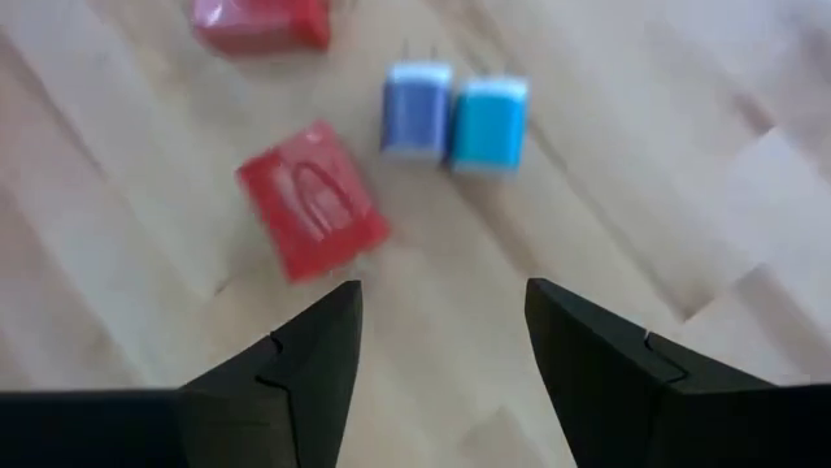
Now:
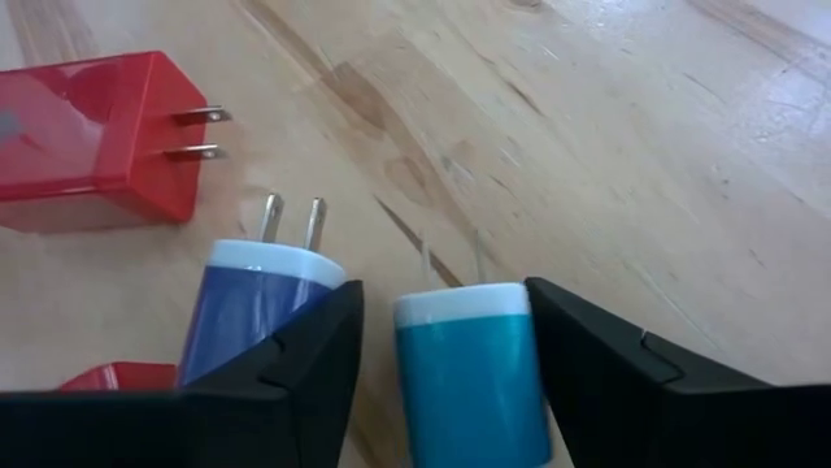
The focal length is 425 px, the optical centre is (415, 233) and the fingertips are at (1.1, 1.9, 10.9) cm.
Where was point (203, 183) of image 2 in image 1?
[334, 24]
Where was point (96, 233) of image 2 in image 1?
[266, 58]
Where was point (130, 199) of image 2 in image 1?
[305, 34]
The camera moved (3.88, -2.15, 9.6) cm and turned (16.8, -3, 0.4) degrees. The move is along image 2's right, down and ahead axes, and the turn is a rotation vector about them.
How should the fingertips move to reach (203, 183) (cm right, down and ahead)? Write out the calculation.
Match in image 1: (334, 24)
Lens distortion: small
Without the rotation = (334, 24) rotated by (-16.8, 3, -0.4) degrees = (362, 164)
Shift in x = 362 - 203 = 159 px
Pixels from centre = 362 - 415 = -53 px
Depth = (focal length · move right - pixels from centre · move ahead) / shift = (425 · 3.88 - (-53) · 9.6) / 159 = (1649 - (-508.8)) / 159 = 2157.8 / 159 = 13.6 cm
Right of the camera = (x - centre x) · depth / focal length = (203 - 415) · 13.6 / 425 = -6.8 cm
Down from the camera = (y - centre y) · depth / focal length = (183 - 233) · 13.6 / 425 = -1.6 cm
From the fingertips = (right, down, depth) - fingertips = (-6.8, -1.6, 13.6) - (1.1, 1.9, 10.9) = (-7.9, -3.5, 2.7) cm
Between the fingers? no
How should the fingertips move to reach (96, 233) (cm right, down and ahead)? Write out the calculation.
Match in image 1: (266, 58)
Lens distortion: small
Without the rotation = (266, 58) rotated by (-16.8, 3, -0.4) degrees = (299, 194)
Shift in x = 299 - 96 = 203 px
Pixels from centre = 299 - 415 = -116 px
Depth = (focal length · move right - pixels from centre · move ahead) / shift = (425 · 3.88 - (-116) · 9.6) / 203 = (1649 - (-1113.6)) / 203 = 2762.6 / 203 = 13.6 cm
Right of the camera ≈ -10.4 cm
Down from the camera ≈ 0.0 cm
From the fingertips = (right, down, depth) - fingertips = (-10.4, 0.0, 13.6) - (1.1, 1.9, 10.9) = (-11.5, -1.9, 2.7) cm
Between the fingers? no
